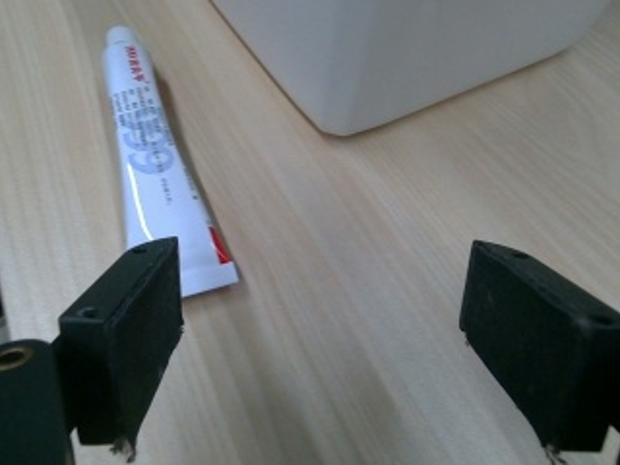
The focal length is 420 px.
The point at (93, 31) lies at roughly 21 centimeters from the camera.
The distance from the camera to the point at (103, 248) is 15 centimeters.
The scene depth at the point at (119, 376) is 6 centimeters.
